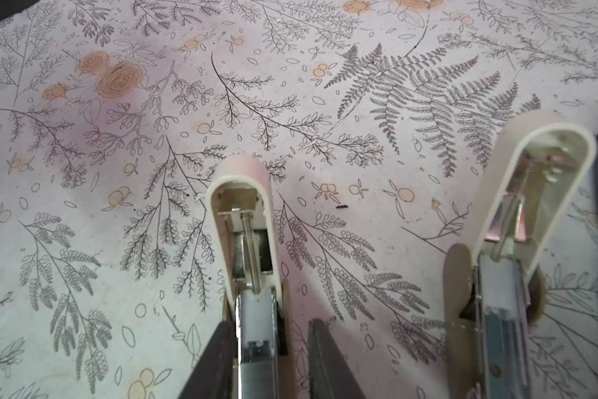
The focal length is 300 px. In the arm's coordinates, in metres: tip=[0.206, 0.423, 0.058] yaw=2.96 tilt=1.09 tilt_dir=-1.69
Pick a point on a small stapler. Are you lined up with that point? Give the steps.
Small stapler: at (543, 153)
Spot straight below the gripper: (275, 348)
Gap right in the image: about 0.094 m
Gap up in the image: about 0.047 m
Image right, in the arm's axes = (cos(yaw), sin(yaw)) = (cos(2.96), sin(2.96)) = (-0.984, 0.181)
Image up, in the arm's axes = (-sin(yaw), cos(yaw)) = (-0.181, -0.984)
Move = gap right * image right + gap up * image up = 0.094 * (-0.984, 0.181) + 0.047 * (-0.181, -0.984) = (-0.101, -0.029) m
New position = tip + move = (0.206, 0.423) + (-0.101, -0.029) = (0.105, 0.394) m
Length of the move = sqrt((-0.101)^2 + (-0.029)^2) = 0.105 m
Lined up (within 0.02 m)? 0.105 >= 0.02, so no
